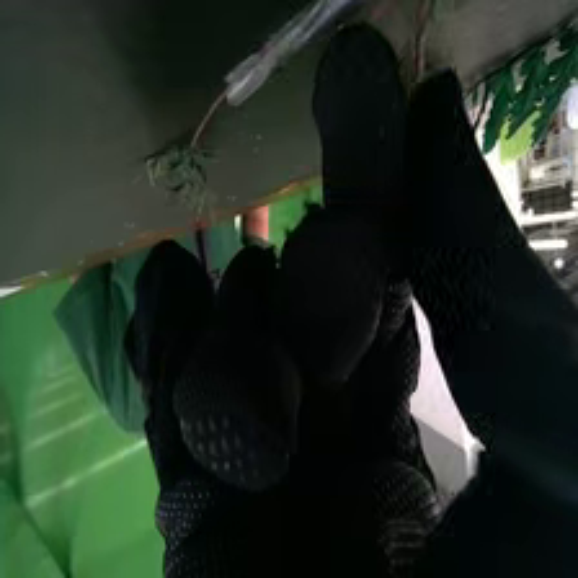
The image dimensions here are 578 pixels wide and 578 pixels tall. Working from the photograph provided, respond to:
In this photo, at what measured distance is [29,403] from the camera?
1048 mm

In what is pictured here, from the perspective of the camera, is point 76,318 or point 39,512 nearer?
point 76,318

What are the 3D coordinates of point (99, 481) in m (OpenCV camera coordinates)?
(-0.765, 0.435, 1.148)

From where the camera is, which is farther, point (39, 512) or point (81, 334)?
point (39, 512)

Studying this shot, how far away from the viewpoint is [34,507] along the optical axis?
1062 mm

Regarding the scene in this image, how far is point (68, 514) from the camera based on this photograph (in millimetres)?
1106

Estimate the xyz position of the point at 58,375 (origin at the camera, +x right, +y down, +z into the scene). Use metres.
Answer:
(-0.875, 0.186, 1.080)

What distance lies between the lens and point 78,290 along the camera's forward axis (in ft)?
1.84

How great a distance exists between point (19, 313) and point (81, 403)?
0.27 m

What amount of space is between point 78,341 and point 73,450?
0.74 meters

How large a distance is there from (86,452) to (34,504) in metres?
0.18

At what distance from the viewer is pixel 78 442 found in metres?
1.11

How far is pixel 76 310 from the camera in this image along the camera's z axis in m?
0.56

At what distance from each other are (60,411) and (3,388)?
0.17 m

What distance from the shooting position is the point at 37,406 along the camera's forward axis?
41.67 inches

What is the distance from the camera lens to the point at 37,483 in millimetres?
1063

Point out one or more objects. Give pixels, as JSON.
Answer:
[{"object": "sprig", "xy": [181, 169]}]
